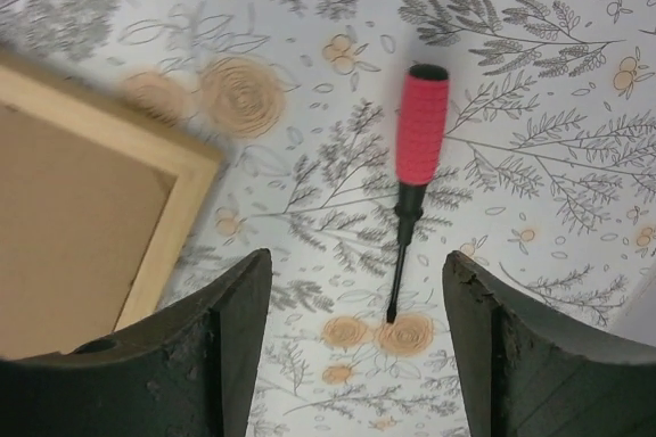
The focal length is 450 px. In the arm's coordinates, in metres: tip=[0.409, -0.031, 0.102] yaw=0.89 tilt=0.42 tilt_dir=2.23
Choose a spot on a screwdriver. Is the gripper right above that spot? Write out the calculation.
Screwdriver: at (424, 107)
Where the gripper would land: (337, 161)
Error right in the image ≈ 0.039 m
Error up in the image ≈ 0.033 m
Image right, in the arm's axes = (cos(yaw), sin(yaw)) = (cos(0.89), sin(0.89)) = (0.629, 0.777)
Image up, in the arm's axes = (-sin(yaw), cos(yaw)) = (-0.777, 0.629)
Move = error right * image right + error up * image up = 0.039 * (0.629, 0.777) + 0.033 * (-0.777, 0.629) = (-0.001, 0.051) m
Target = tip + move = (0.409, -0.031) + (-0.001, 0.051) = (0.408, 0.020) m
Distance to move = sqrt((-0.001)^2 + 0.051^2) = 0.051 m
Lined up (within 0.02 m)? 0.051 >= 0.02, so no
